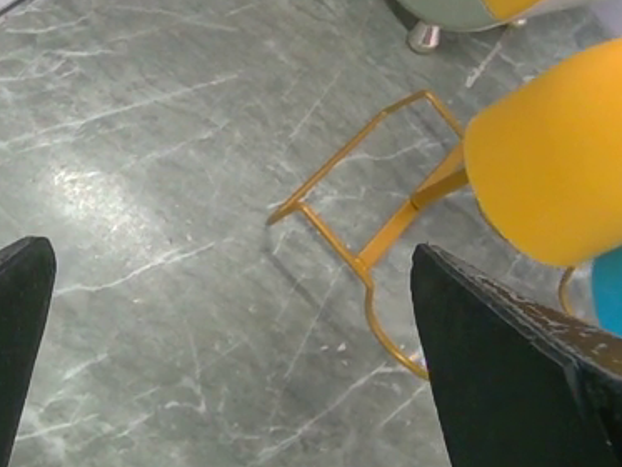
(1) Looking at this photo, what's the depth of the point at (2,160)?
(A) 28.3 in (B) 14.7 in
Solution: B
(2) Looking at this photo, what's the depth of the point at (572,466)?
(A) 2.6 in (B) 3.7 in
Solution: B
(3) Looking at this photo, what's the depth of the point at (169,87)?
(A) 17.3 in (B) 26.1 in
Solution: A
